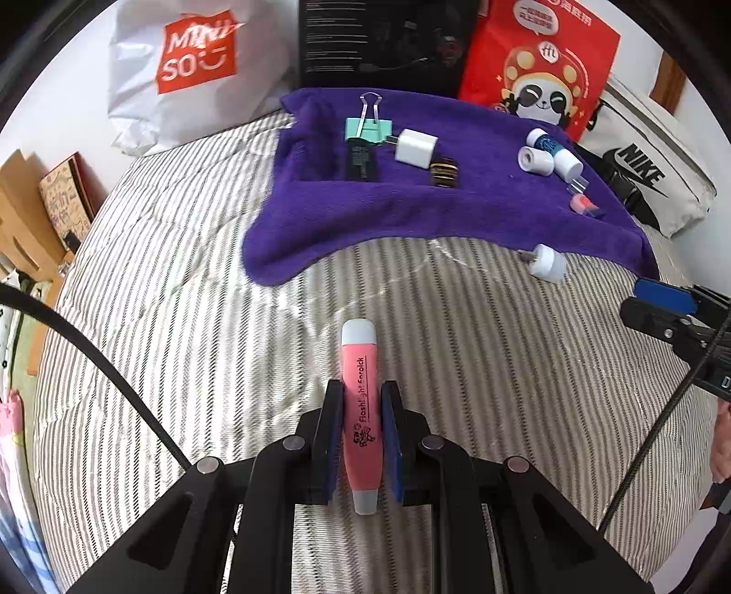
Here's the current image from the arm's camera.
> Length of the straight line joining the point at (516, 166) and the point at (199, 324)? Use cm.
32.3
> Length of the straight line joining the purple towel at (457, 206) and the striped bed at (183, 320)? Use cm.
17.3
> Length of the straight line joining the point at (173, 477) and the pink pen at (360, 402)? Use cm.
10.2
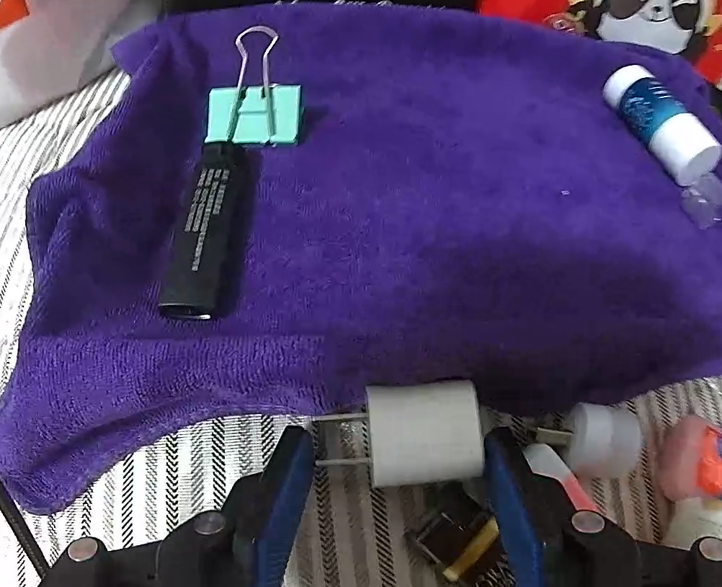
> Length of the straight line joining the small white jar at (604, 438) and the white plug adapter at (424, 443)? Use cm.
5.5
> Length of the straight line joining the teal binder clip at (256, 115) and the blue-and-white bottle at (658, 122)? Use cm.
20.9
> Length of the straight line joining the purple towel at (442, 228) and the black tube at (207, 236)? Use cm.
8.6
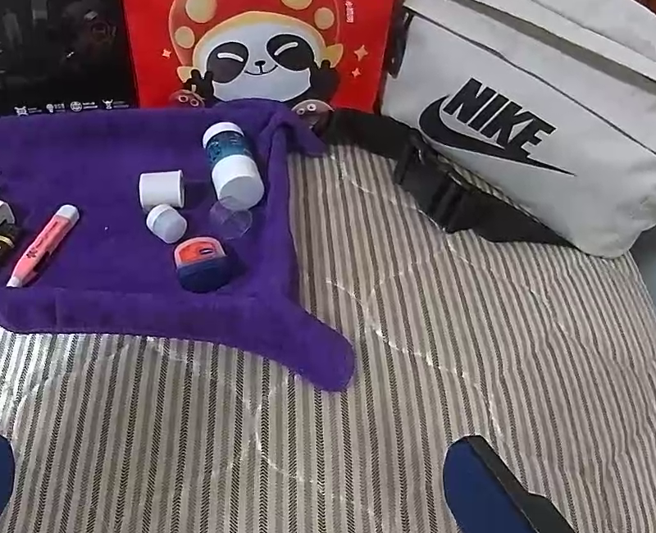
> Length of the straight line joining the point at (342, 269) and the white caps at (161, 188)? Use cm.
14.7
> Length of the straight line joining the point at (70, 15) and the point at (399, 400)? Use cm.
41.7
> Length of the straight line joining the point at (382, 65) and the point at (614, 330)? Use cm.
30.4
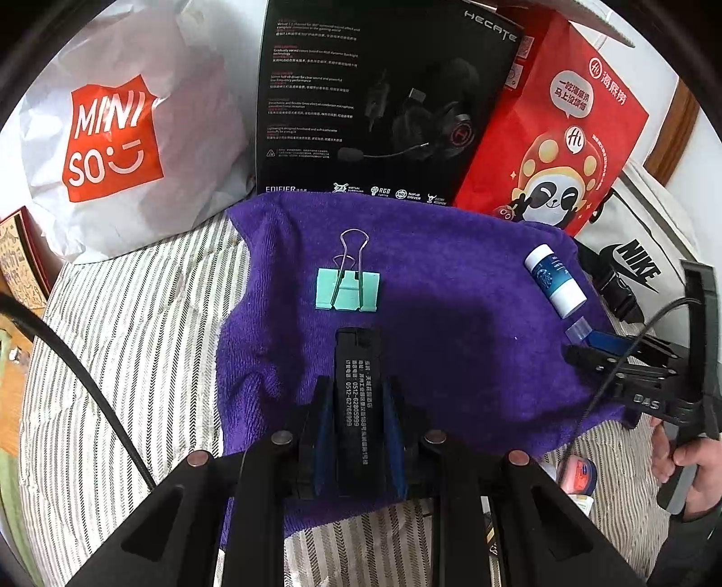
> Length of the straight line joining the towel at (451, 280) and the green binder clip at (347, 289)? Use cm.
9.7
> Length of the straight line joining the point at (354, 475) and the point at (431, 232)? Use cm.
20.8
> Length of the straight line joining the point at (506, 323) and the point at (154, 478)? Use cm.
28.0
